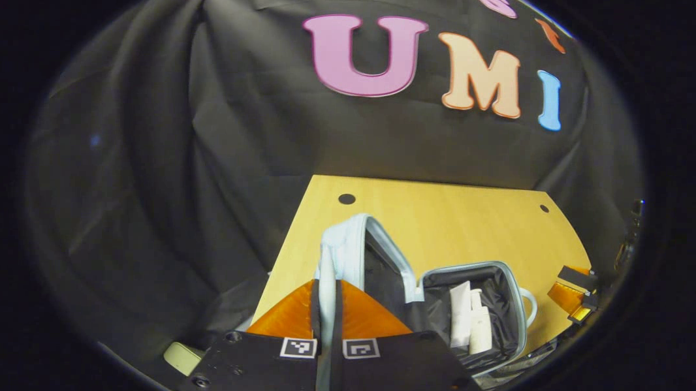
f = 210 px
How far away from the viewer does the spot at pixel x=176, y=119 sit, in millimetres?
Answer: 434
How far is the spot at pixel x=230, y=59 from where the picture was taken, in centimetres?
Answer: 42.2
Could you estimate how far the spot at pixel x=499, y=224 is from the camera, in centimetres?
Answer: 55.0
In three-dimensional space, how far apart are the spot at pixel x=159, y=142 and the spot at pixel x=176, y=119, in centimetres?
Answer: 9.9
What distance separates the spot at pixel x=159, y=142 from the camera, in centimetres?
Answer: 39.8
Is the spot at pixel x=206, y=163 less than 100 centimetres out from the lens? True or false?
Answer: True.
